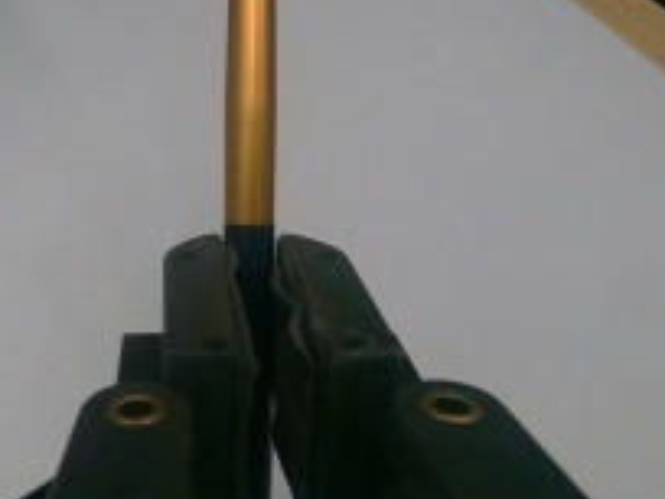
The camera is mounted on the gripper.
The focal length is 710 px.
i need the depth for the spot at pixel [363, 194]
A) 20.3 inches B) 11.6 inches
B)
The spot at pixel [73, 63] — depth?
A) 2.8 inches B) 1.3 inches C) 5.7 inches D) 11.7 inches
D)
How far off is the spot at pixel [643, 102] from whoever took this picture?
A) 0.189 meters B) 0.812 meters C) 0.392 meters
C)
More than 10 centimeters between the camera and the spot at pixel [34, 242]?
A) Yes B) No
A)
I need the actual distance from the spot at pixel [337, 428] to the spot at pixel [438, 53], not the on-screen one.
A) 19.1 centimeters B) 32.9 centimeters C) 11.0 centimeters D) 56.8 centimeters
B)
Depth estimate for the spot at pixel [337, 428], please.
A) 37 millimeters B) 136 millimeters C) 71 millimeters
C)
